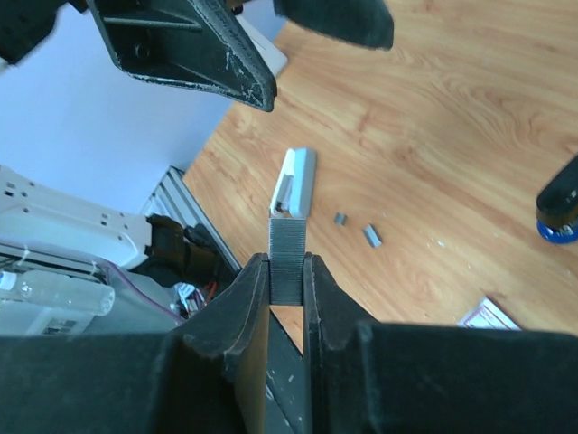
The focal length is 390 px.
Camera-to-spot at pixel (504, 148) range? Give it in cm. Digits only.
40.6
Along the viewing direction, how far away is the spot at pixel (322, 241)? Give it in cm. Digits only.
52.2
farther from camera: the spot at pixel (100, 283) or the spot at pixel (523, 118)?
spot at pixel (100, 283)
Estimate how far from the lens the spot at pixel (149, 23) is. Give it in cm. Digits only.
14.6
